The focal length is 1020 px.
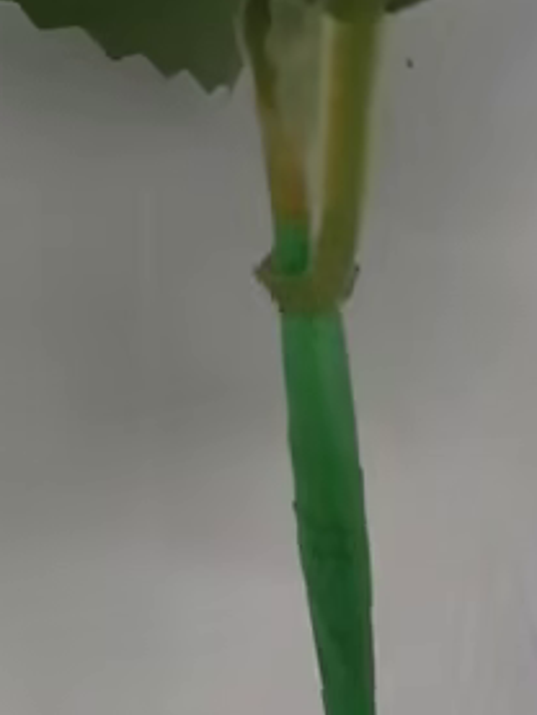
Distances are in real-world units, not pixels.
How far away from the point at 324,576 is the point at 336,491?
0.040 feet

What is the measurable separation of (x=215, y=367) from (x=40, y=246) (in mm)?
27

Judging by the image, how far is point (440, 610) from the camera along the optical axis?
141 millimetres

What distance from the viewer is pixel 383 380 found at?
0.436 feet

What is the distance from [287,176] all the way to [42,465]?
0.157 feet

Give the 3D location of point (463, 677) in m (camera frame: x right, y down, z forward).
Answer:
(0.027, 0.045, 0.144)

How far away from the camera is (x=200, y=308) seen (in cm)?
12.7

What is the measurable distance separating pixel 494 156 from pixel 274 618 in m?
0.067

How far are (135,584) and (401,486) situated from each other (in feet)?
0.123

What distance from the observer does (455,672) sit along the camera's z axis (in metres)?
0.143

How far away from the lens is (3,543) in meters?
0.129

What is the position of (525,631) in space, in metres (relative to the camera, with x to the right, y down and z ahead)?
(0.036, 0.038, 0.144)

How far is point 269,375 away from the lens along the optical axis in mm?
130

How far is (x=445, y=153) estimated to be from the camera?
12.8cm

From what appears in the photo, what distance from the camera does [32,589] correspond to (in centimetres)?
13.1

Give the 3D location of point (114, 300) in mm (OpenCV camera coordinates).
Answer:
(-19, -7, 125)

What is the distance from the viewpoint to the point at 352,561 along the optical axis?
0.137 meters

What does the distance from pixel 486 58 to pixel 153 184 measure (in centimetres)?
4.4
